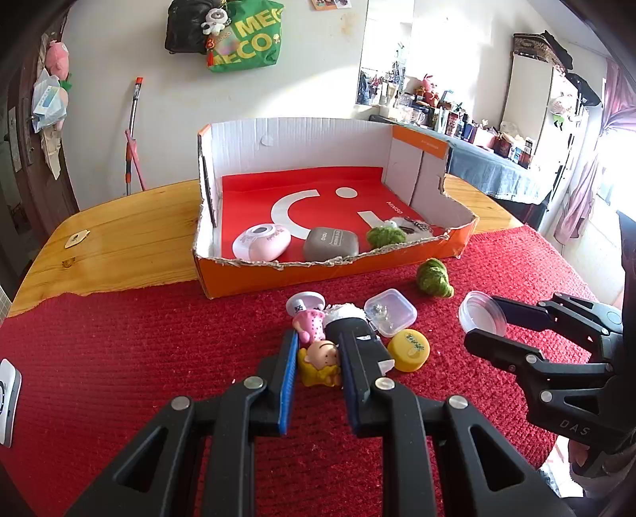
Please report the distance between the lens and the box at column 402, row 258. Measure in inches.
Estimated at 8.3 in.

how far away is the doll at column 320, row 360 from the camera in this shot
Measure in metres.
Roughly 0.103 m from the viewpoint.

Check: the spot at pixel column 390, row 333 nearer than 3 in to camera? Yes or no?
No.

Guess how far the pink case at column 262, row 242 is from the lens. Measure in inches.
Close to 7.7 in.

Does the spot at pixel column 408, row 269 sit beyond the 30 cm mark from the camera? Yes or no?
No.

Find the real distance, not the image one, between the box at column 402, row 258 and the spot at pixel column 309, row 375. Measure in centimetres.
About 14.6 cm, straight-line.

